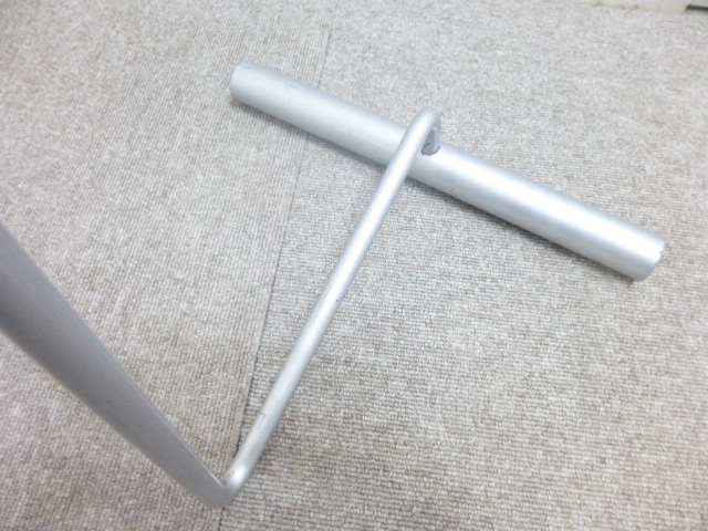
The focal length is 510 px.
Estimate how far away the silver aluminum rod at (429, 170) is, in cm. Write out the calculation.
Edges: (234, 72), (657, 264)
Actual span ≈ 32.9 cm
Span in pixels = √((657 - 234)² + (264 - 72)²) = 465 px
Distance from the camera = focal length · actual span / span in pixels = 510 · 32.9 / 465 = 36.1 cm
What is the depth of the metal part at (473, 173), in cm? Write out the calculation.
Edges: (232, 74), (657, 263)
Actual span ≈ 32.9 cm
Span in pixels = √((657 - 232)² + (263 - 74)²) = 465 px
Distance from the camera = focal length · actual span / span in pixels = 510 · 32.9 / 465 = 36.1 cm
